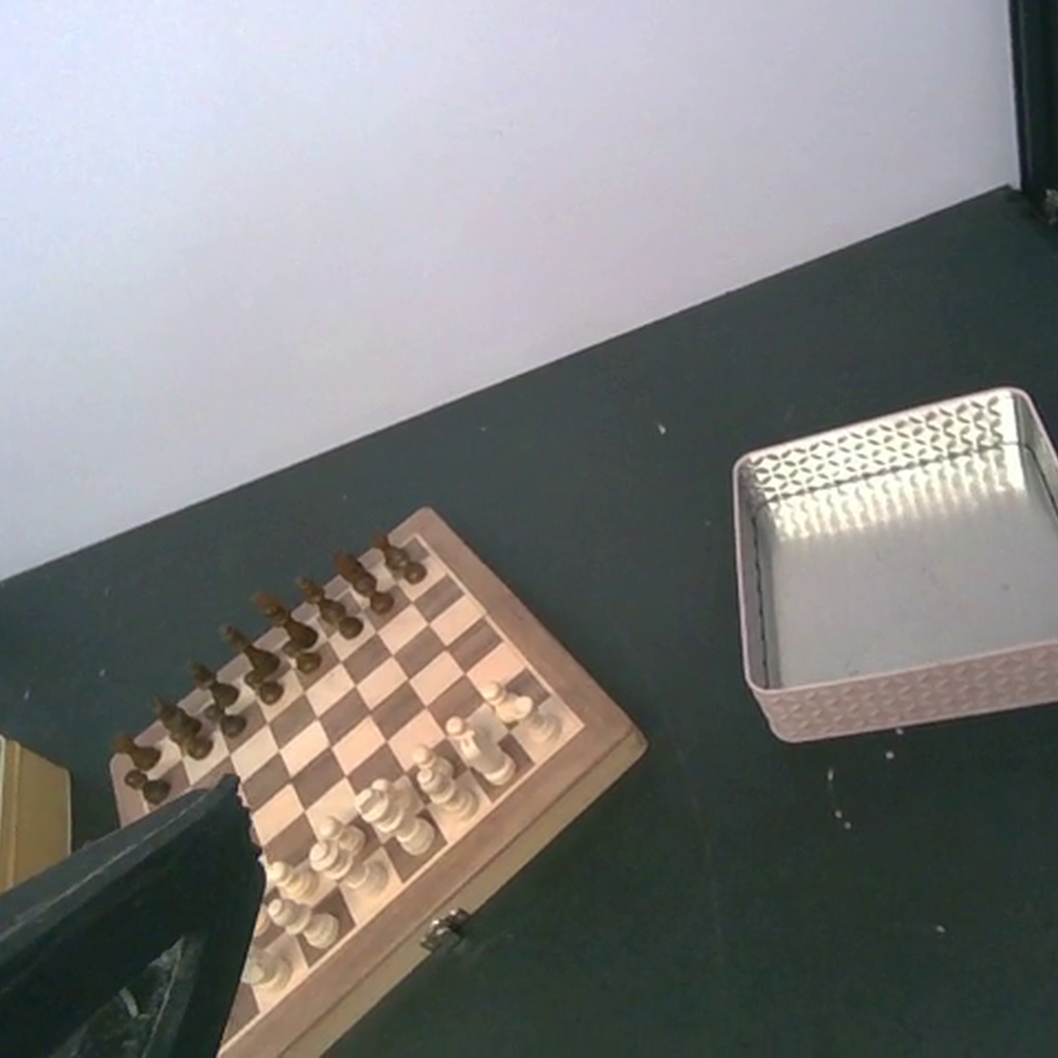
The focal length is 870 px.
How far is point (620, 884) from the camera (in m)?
0.434
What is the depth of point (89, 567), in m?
0.856
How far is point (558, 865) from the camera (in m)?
0.454
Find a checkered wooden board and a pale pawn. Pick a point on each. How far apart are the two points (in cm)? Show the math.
Checkered wooden board: pixel (347, 726), depth ≈ 54.1 cm
Pale pawn: pixel (474, 748), depth ≈ 46.5 cm
Gap across the image ≈ 9.5 cm
Depth gap = 54.1 − 46.5 = 7.6 cm
Total distance = √(gap across the image² + depth gap²) = √(9.5² + 7.6²) = 12.2 cm
